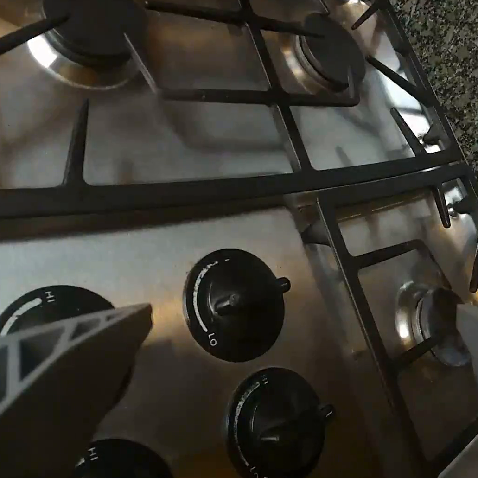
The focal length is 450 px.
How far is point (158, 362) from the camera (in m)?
0.232
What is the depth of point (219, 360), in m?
0.252
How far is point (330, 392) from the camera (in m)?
0.288
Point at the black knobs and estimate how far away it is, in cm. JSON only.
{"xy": [233, 307], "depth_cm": 25.8}
